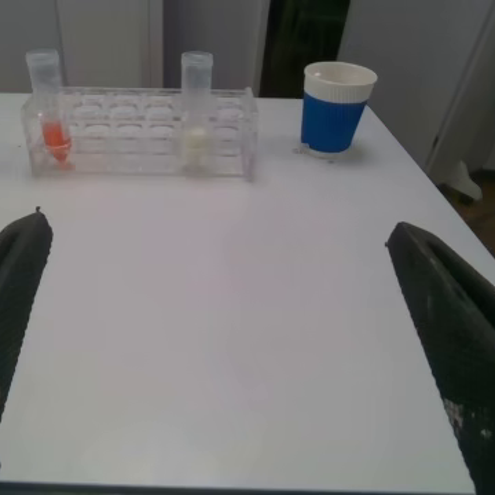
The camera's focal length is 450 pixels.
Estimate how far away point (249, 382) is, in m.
0.29
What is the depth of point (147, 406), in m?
0.27
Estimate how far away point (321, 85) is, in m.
0.47
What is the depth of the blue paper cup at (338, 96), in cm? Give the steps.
True size ≈ 10.4 cm
Endpoints: (336, 152), (340, 62)
Size in the image = √((340 − 336)² + (152 − 62)²) = 90 px
Distance from the camera = focal length × true size / size in the image = 450 × 10.4 / 90 = 52.0 cm
